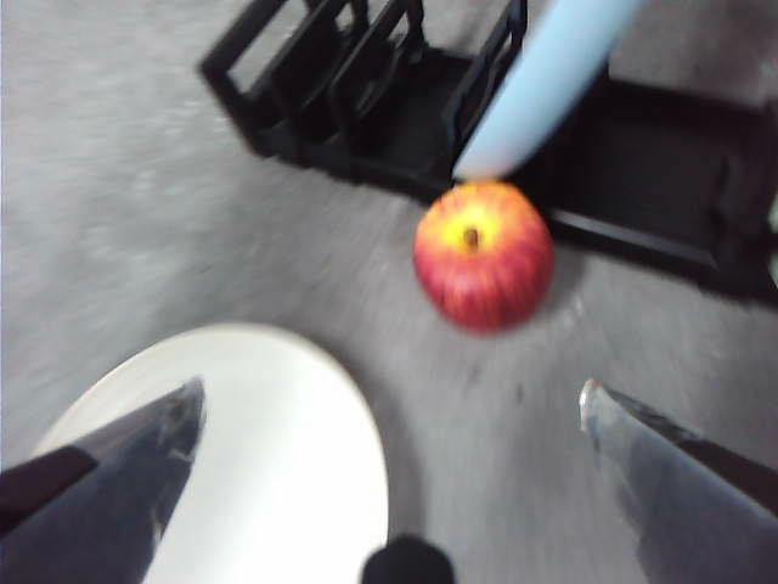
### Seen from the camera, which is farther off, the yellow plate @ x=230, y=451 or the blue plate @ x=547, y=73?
The yellow plate

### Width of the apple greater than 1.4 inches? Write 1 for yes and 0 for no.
1

